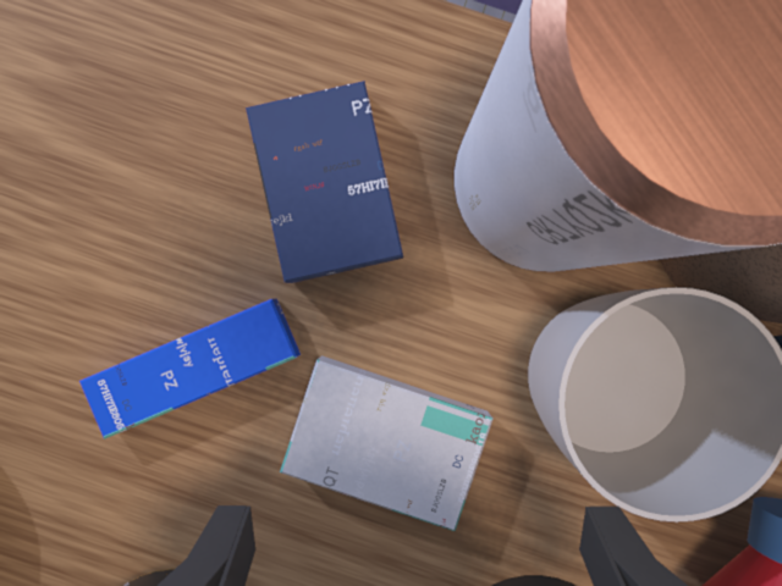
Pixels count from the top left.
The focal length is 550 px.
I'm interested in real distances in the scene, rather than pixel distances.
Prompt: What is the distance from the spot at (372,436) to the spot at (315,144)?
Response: About 10.1 cm

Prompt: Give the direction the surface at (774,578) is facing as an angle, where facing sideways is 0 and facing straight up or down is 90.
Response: About 24 deg

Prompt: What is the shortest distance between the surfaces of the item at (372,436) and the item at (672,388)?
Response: About 1.5 cm

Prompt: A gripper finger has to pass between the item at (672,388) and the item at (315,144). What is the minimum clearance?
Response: About 5.5 cm

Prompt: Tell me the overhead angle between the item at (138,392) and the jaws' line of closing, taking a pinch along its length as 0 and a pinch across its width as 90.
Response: About 23 deg

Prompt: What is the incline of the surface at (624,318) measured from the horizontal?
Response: About 0 deg

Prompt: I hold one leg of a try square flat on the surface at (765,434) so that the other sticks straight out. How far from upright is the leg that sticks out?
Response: About 89 deg

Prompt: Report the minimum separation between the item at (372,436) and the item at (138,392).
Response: About 0.7 cm

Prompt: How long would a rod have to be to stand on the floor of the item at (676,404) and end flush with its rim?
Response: About 4.8 cm

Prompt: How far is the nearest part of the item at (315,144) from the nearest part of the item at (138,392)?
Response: About 0.8 cm

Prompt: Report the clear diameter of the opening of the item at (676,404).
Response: About 6.0 cm

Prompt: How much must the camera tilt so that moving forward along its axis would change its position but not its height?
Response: About 89 deg

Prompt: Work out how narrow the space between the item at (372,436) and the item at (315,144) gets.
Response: About 2.8 cm

